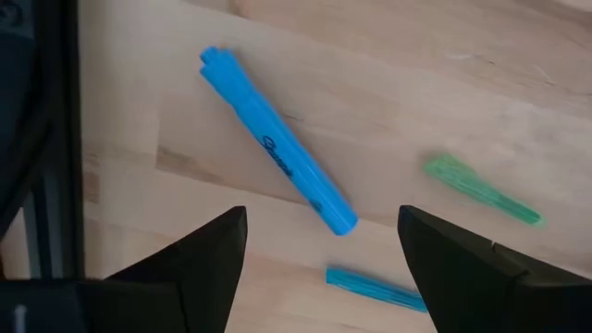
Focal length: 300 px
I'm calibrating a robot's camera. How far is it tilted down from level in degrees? 66
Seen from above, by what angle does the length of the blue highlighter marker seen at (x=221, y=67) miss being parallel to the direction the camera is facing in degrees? 37
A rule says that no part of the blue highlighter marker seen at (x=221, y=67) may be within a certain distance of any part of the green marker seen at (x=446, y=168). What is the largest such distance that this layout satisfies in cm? 5
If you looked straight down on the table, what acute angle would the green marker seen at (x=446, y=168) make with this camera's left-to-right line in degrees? 27
